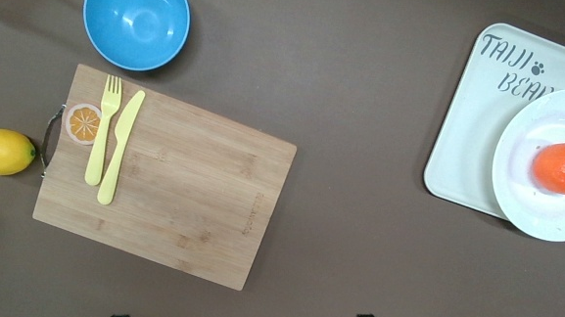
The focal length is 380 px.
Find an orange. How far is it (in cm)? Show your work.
Pixel: (559, 166)
Edges: (555, 144), (555, 193)
Size in the image = 193 − 144 = 49 px
True size ≈ 7.1 cm
Distance from the camera = focal length × true size / size in the image = 380 × 7.1 / 49 = 55.1 cm
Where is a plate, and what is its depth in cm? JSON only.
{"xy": [514, 160], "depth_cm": 57.5}
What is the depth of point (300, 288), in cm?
59.3
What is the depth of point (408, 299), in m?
0.600
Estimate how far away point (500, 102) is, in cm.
56.3
